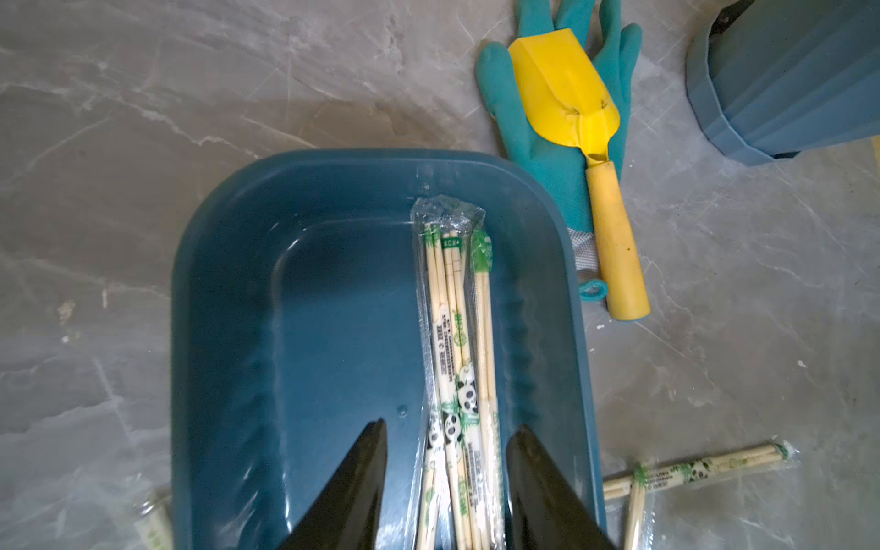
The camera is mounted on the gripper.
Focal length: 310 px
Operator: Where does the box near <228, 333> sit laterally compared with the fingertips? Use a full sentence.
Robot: With respect to the gripper tips, the lateral displacement of the box near <228, 333> is 9.4 cm to the left.
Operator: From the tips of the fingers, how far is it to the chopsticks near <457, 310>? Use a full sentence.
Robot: The straight-line distance between the gripper tips and the chopsticks near <457, 310> is 9.5 cm.
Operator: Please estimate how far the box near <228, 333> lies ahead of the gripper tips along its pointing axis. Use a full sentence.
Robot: The box near <228, 333> lies ahead of the gripper tips, along the gripper axis, by 4.6 cm.
